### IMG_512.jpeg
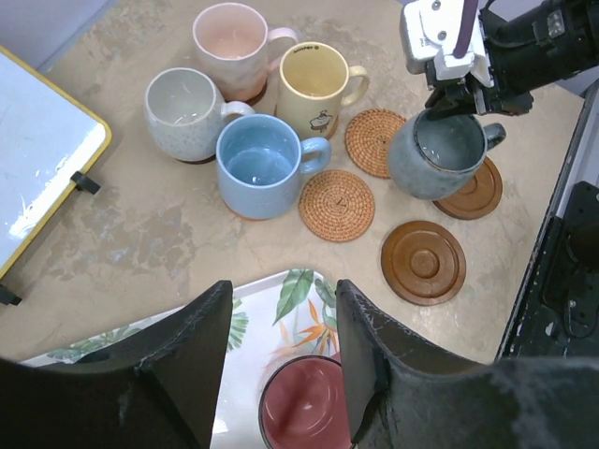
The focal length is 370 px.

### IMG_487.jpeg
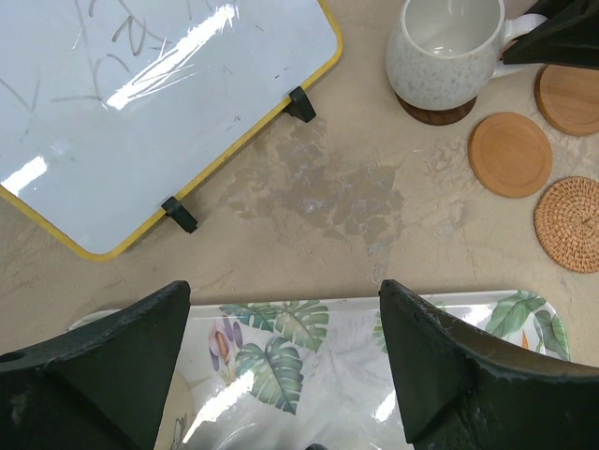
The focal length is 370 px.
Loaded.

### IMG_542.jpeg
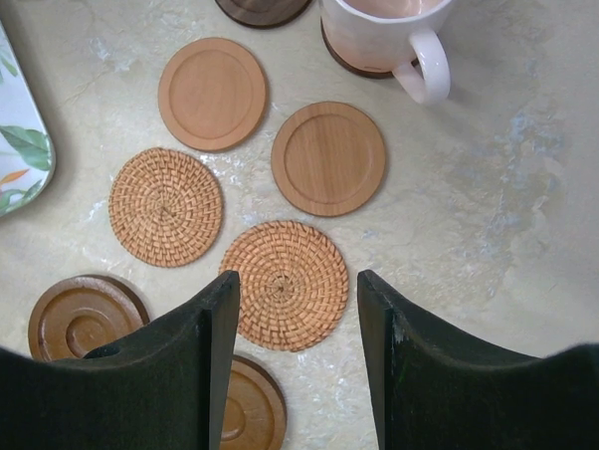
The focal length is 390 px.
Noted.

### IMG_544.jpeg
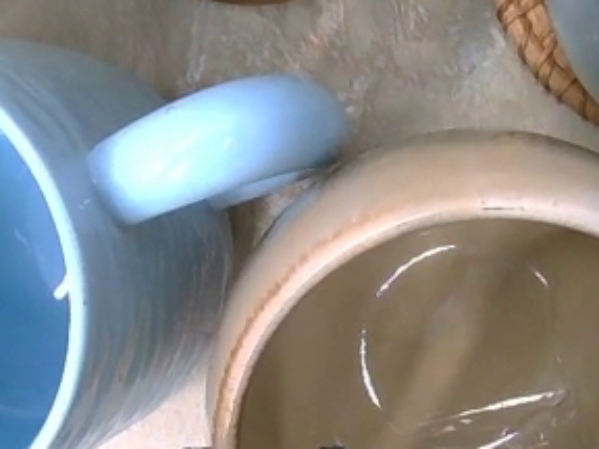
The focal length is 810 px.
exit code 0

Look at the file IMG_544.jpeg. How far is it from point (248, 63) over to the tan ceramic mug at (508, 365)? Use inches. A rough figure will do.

About 4 inches

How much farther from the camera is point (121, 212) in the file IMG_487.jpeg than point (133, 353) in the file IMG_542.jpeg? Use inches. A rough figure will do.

8 inches

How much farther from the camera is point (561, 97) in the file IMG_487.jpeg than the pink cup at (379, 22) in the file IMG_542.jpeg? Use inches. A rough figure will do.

7 inches

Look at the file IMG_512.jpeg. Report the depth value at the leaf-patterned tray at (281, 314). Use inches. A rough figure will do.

About 17 inches

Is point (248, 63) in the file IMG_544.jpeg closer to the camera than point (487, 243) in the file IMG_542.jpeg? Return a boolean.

True

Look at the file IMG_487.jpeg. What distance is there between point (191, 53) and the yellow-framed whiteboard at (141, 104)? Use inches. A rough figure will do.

About 2 inches

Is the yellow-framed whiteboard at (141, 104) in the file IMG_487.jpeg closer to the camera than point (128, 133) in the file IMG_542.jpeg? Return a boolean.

True

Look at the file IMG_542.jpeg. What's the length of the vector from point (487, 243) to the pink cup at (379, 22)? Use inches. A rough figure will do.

About 7 inches

